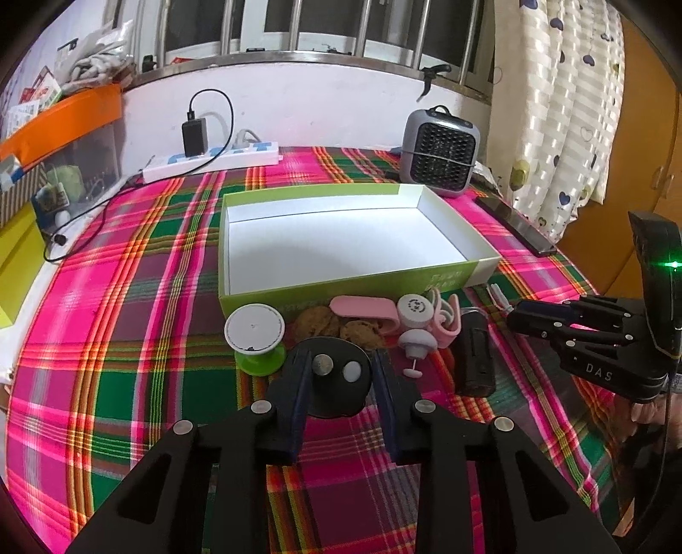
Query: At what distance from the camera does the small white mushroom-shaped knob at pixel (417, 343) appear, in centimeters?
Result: 15.6 centimeters
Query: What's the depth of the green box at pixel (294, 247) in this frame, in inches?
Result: 9.5 inches
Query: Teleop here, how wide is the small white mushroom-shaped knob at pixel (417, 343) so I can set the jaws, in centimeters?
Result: 2.0 centimeters
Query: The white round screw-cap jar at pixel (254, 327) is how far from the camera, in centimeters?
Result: 13.8 centimeters
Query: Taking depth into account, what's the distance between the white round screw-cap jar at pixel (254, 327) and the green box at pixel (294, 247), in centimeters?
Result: 11.9 centimeters
